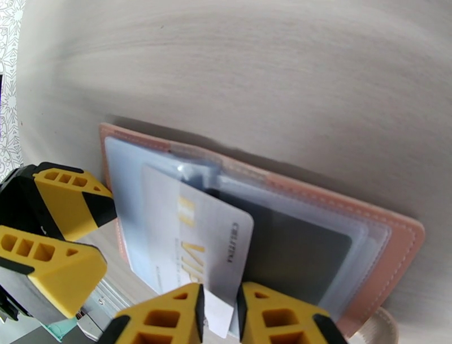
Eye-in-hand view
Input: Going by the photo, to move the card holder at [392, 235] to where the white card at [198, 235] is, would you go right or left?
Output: left
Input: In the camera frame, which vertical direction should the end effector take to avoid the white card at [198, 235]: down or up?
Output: down
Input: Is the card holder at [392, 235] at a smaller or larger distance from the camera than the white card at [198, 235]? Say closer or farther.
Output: closer
